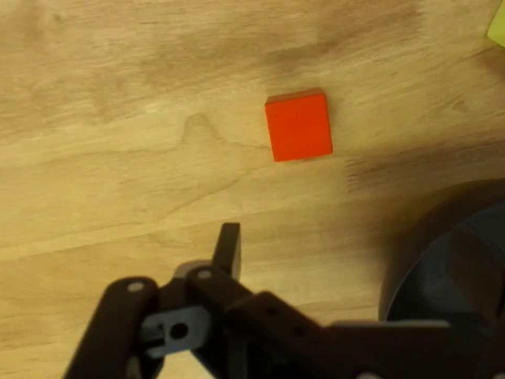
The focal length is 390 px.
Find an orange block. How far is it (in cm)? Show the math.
Location: (297, 116)
Edges: (293, 93), (304, 158)
Size in the image = sqrt((304 - 293)**2 + (158 - 93)**2) = 66 px
Physical size ~ 3.5 cm
Distance = focal length * physical size / size in the image = 390 * 3.5 / 66 = 20.7 cm
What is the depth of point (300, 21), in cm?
21.3
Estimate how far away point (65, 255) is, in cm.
27.2
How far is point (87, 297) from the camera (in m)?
0.284
